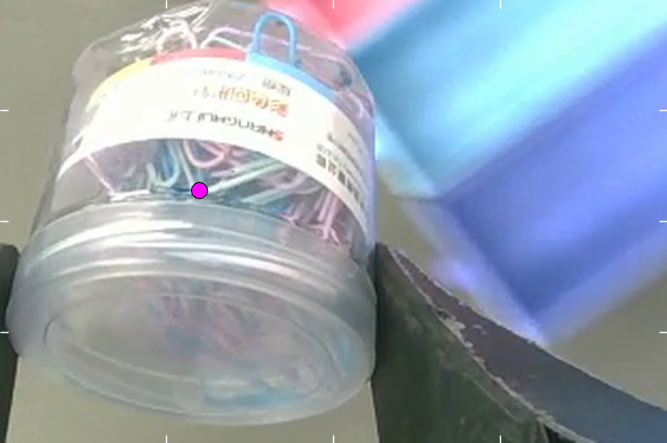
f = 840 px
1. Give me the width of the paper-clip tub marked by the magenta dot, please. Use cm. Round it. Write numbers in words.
Five centimetres.
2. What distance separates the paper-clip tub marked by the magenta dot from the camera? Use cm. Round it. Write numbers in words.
Twelve centimetres.
